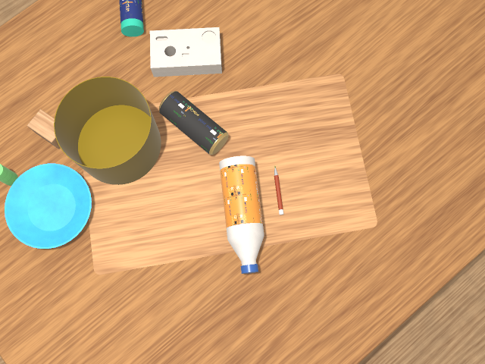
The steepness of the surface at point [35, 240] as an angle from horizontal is 33°.
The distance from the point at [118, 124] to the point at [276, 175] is 12.5 inches.
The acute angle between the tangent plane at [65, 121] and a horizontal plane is 89°.
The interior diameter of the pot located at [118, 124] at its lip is 6.3 inches.
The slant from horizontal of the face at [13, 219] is 33°.
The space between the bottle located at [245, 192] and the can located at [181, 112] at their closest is 0.9 inches.
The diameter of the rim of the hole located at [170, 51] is 0.9 inches.
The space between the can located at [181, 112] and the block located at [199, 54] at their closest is 1.8 inches.
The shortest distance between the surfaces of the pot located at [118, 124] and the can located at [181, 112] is 0.6 inches.
